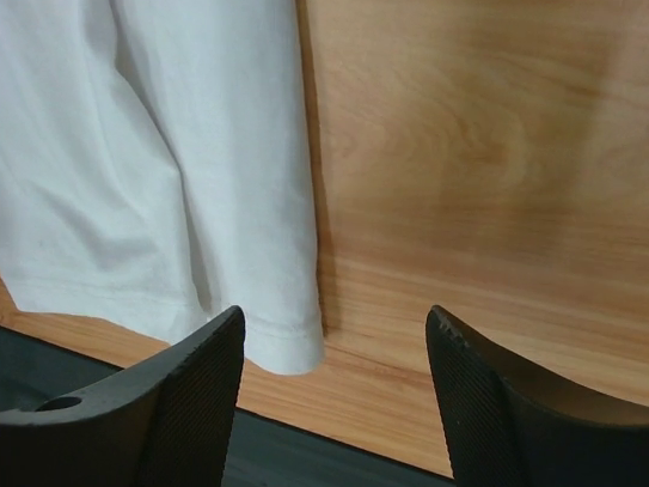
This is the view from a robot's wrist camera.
Q: Is the t-shirt at (142, 148) leftwards compared to the claw?
A: yes
Q: Depth estimate for the t-shirt at (142, 148), please.
A: roughly 18.2 centimeters
